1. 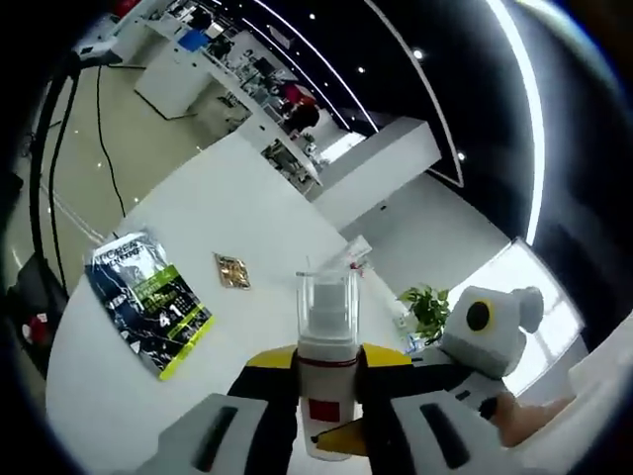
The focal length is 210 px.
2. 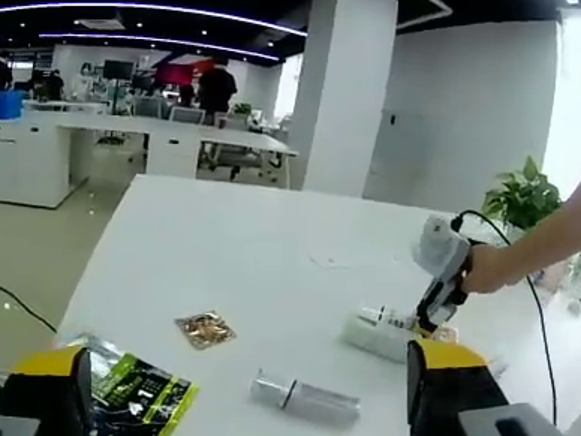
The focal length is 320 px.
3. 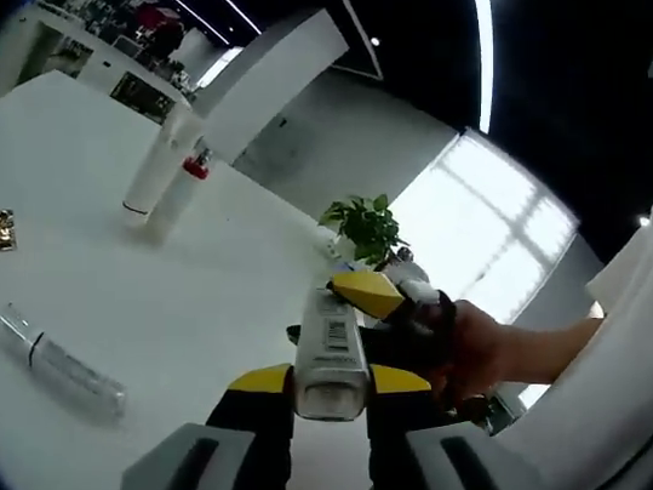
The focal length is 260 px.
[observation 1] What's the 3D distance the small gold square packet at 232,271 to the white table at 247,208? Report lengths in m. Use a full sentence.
In the real scene, the small gold square packet at 232,271 and the white table at 247,208 are separated by 0.228 m, point to point.

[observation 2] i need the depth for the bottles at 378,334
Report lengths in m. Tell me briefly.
The bottles at 378,334 are at a depth of 0.422 m.

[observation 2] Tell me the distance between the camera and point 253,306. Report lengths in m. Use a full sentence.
By my estimate, point 253,306 is 0.482 m from the camera.

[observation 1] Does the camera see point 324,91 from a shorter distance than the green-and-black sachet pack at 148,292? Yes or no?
No.

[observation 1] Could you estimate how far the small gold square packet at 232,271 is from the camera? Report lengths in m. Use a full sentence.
The estimated depth of the small gold square packet at 232,271 from the camera is 0.323 m.

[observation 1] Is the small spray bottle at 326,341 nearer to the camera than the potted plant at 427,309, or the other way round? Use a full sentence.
Measured from the camera, the closer of the potted plant at 427,309 and the small spray bottle at 326,341 is the small spray bottle.

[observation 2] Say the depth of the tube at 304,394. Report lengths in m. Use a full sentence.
The range from the camera to the tube at 304,394 is 0.301 m.

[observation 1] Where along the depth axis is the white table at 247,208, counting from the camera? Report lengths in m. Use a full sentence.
The white table at 247,208 lies at roughly 0.496 m from the camera.

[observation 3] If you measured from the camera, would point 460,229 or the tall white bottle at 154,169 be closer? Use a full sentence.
Comparing point 460,229 with the tall white bottle at 154,169, the nearer to the camera is the tall white bottle at 154,169.

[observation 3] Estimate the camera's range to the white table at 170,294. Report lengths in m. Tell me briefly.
The depth of the white table at 170,294 is 0.270 m.

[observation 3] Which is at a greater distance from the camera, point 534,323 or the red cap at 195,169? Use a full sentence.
Between the red cap at 195,169 and point 534,323, the one that lies farther from the camera is point 534,323.

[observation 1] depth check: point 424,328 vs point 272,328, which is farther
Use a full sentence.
Of point 424,328 and point 272,328, the more distant from the viewpoint is point 424,328.

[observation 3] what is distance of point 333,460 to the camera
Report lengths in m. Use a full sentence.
Relative to the camera, point 333,460 sits at a depth of 0.228 m.

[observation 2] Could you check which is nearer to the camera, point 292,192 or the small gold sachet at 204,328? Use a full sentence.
Looking at point 292,192 and the small gold sachet at 204,328, the camera sits closer to the small gold sachet at 204,328.

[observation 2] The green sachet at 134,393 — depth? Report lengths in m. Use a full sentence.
The z-distance from the camera to the green sachet at 134,393 is 0.263 m.

